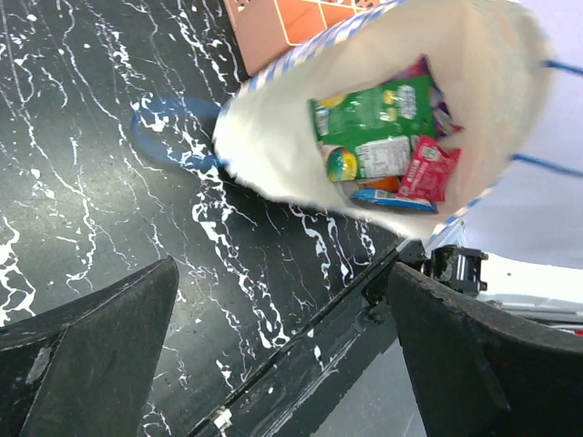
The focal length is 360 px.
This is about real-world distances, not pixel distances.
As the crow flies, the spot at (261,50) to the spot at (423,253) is 0.463 m.
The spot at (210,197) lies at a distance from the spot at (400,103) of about 0.242 m.
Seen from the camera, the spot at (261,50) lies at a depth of 0.461 m.
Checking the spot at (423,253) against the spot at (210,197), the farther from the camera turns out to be the spot at (423,253).
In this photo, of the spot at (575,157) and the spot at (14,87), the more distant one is the spot at (575,157).
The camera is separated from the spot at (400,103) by 0.393 m.
